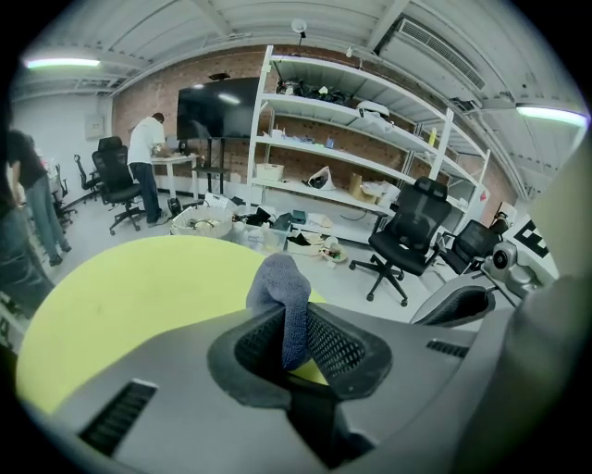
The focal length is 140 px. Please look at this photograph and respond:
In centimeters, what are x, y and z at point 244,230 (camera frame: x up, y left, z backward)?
(6.3, 51.3, -134.3)

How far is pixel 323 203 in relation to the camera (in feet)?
7.275

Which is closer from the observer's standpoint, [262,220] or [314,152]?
[262,220]

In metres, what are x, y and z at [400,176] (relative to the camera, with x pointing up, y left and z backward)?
(0.667, -1.157, -1.281)

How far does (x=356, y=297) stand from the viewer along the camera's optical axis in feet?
3.801

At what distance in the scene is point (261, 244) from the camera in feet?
4.657

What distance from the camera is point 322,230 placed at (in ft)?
5.594

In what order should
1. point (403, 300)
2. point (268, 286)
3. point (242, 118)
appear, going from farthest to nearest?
point (242, 118) > point (403, 300) > point (268, 286)

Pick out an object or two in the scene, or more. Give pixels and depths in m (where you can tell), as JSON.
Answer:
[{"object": "person", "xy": [142, 167]}, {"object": "cloth", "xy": [281, 287], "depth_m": 0.097}]

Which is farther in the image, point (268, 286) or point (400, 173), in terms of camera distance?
point (400, 173)

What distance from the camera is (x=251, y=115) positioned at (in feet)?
4.209

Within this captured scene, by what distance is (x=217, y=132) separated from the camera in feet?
4.573

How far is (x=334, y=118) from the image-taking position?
1.371 m

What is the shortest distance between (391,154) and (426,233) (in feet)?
4.596

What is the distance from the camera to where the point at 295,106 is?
1.169 m

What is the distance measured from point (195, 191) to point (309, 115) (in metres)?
2.168

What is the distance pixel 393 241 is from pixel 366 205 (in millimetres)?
507

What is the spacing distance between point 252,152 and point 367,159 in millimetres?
1628
